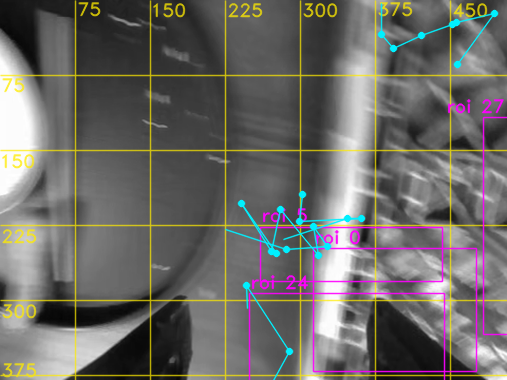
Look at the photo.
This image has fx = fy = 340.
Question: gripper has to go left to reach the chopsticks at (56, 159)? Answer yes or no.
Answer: yes

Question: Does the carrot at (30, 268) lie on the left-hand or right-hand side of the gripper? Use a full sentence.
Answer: To line up with the carrot at (30, 268), the gripper must shift left.

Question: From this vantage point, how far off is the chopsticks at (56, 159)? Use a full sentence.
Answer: The range from the camera to the chopsticks at (56, 159) is 31.0 centimeters.

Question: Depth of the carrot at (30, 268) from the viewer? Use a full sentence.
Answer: The picture puts the carrot at (30, 268) at a depth of 31.2 centimeters.

